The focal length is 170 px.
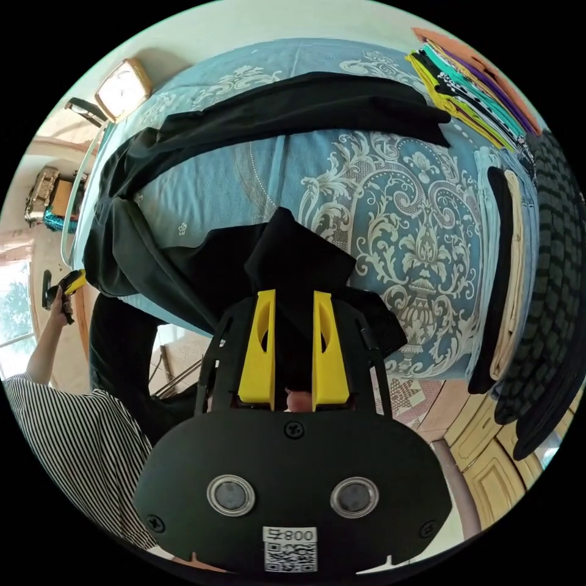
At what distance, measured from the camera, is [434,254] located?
204mm

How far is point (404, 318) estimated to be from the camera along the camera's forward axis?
22.0 centimetres

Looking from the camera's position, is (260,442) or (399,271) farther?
(399,271)

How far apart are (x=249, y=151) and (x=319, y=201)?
0.553 ft

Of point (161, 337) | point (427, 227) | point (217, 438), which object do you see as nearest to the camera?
point (217, 438)

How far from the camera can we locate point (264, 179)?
0.236 metres

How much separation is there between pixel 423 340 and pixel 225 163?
0.455m

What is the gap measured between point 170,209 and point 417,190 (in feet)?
1.517

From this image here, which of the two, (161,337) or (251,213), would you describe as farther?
(161,337)

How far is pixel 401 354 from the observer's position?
0.225m

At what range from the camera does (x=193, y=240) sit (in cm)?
27.0

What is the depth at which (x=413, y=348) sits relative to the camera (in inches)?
8.71

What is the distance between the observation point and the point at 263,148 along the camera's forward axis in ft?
0.750

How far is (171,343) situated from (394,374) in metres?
1.419

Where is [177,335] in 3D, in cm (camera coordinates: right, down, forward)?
(-86.5, 27.2, 106.9)

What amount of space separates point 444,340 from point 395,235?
0.618 ft

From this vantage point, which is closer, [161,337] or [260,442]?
[260,442]

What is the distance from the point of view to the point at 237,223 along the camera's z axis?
0.827 feet

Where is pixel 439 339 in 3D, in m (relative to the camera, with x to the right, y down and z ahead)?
(0.231, 0.065, 0.213)

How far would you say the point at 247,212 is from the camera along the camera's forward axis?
0.810ft

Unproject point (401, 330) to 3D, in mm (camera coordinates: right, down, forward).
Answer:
(151, 46, 213)

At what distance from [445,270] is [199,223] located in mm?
422

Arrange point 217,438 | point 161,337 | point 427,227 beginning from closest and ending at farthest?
point 217,438, point 427,227, point 161,337
